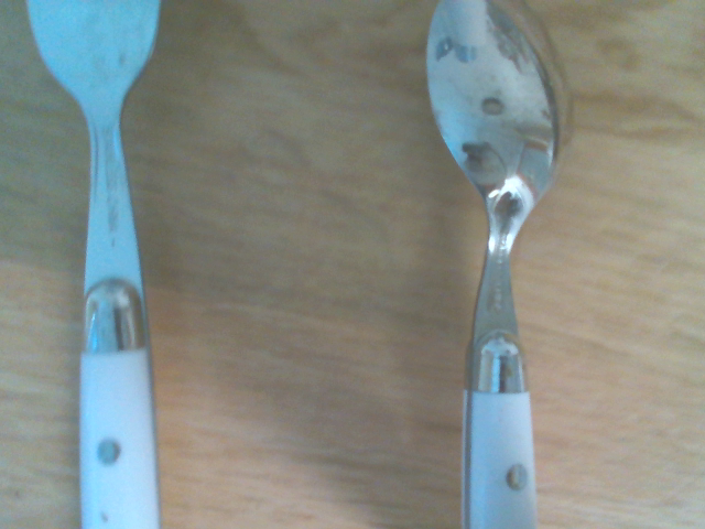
straight-line distance the surface at [540, 263] to the surface at [628, 40]: 5 cm.
depth reading for the surface at [7, 410]: 15 cm.
straight-line distance the surface at [621, 45] to the surface at [204, 359]: 12 cm.
distance camera to the surface at [669, 393]: 15 cm.
the surface at [7, 410]–the surface at [669, 393] distance: 15 cm.
